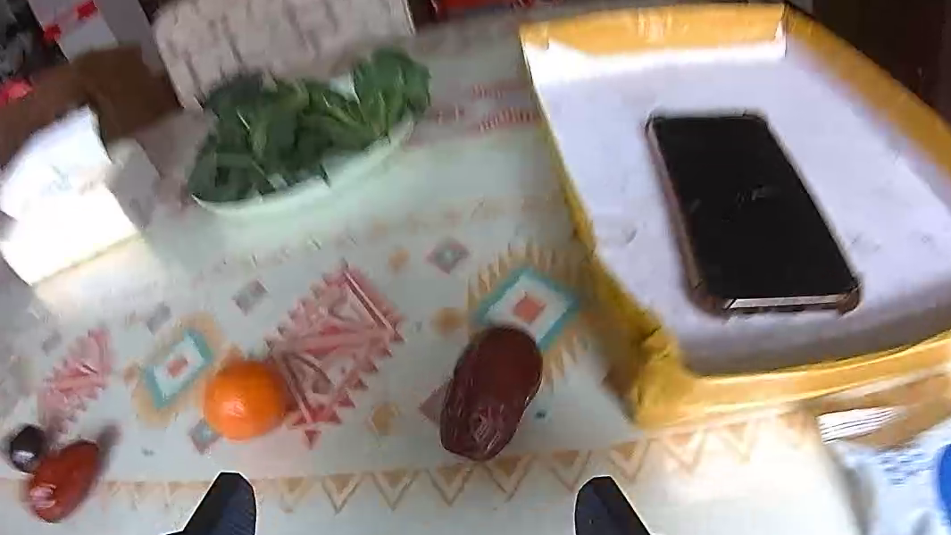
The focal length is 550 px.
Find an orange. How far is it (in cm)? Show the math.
Position in the image: (245, 397)
Endpoints: (246, 360), (246, 438)
Size in pixels = 438 - 360 = 78 px
True size ≈ 3.2 cm
Depth = focal length * true size / size in pixels = 550 * 3.2 / 78 = 22.6 cm
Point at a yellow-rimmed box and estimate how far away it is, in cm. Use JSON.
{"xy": [780, 65], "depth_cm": 30.9}
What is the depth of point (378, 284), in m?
0.271
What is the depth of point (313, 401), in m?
0.232
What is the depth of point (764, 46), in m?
0.318
